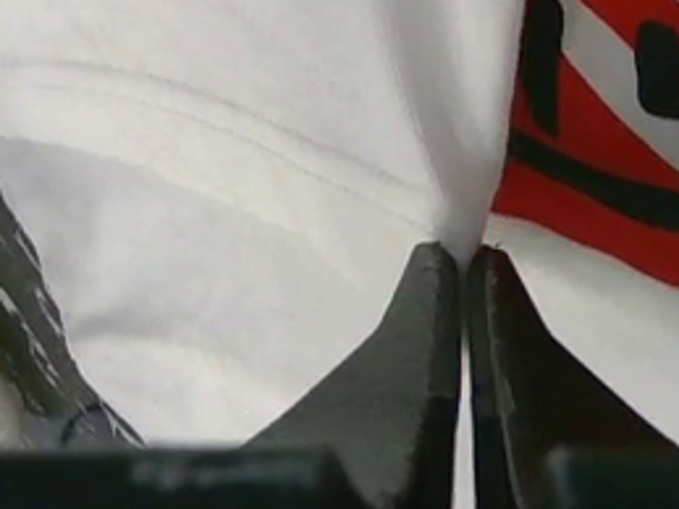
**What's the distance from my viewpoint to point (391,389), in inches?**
That's 3.7 inches.

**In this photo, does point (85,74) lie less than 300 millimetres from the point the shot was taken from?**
yes

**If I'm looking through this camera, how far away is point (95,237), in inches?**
Approximately 10.6 inches.

